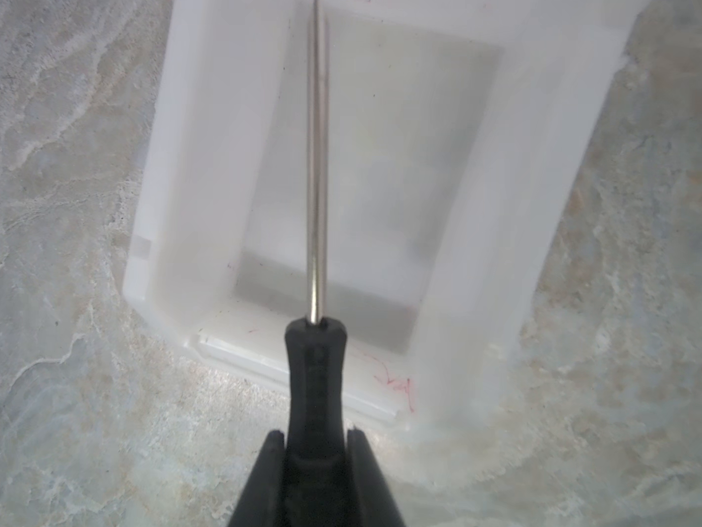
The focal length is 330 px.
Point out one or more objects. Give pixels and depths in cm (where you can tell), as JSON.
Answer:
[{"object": "screwdriver", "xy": [316, 193]}, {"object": "bin", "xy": [195, 178], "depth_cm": 12.8}]

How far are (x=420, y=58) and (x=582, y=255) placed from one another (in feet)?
0.394

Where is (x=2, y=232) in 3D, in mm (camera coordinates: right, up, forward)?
(-227, 19, 201)

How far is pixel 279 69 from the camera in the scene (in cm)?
16.7

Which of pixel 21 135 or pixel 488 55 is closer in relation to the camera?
pixel 488 55

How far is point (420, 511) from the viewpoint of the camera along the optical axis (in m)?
0.195

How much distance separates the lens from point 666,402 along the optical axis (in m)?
0.177

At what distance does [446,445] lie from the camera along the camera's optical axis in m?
0.189

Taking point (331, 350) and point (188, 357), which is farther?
point (188, 357)

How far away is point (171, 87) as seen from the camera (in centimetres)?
11.3

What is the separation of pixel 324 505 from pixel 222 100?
13.4 cm

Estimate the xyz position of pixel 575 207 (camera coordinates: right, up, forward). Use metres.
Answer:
(0.108, 0.026, 0.169)

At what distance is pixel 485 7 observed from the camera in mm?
156

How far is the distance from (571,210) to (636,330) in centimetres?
6.4

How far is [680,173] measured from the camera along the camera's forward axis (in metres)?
0.165

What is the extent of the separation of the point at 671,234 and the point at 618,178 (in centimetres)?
3.5

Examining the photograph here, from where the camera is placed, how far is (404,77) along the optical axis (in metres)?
0.165

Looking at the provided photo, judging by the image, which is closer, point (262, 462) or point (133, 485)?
point (262, 462)
